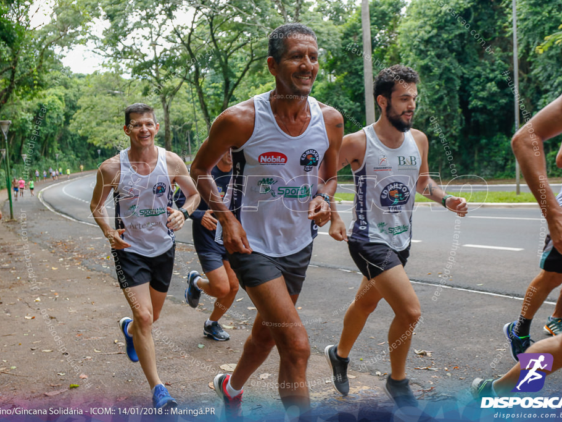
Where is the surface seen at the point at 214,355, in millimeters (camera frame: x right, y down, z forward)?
(-544, 1190, 4636)

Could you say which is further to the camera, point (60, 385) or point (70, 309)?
point (70, 309)

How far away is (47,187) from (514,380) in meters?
29.2

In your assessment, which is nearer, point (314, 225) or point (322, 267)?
point (314, 225)

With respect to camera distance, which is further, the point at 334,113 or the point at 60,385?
the point at 60,385

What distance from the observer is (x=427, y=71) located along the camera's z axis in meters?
21.4

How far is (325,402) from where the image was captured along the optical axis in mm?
3542

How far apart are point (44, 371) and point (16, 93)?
38.7ft

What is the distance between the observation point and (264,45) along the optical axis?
1125cm

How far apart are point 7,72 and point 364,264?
1264cm

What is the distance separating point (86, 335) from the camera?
17.4ft

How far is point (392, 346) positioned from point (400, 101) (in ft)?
5.03

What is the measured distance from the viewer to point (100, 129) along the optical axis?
22.7 ft

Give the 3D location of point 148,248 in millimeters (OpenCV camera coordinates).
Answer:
(-913, 255, 3876)

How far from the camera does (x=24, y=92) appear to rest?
14.5m

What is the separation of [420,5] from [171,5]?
599 inches

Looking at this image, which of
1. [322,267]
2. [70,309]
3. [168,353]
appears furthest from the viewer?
[322,267]

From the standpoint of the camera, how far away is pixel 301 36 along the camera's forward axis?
2861 millimetres

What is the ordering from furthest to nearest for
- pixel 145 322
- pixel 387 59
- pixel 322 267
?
pixel 387 59 → pixel 322 267 → pixel 145 322

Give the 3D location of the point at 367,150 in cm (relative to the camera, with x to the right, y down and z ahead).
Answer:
(55, -39, 359)

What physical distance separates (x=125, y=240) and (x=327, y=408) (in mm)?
1728

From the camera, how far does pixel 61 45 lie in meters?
9.99

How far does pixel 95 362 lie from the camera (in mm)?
4496
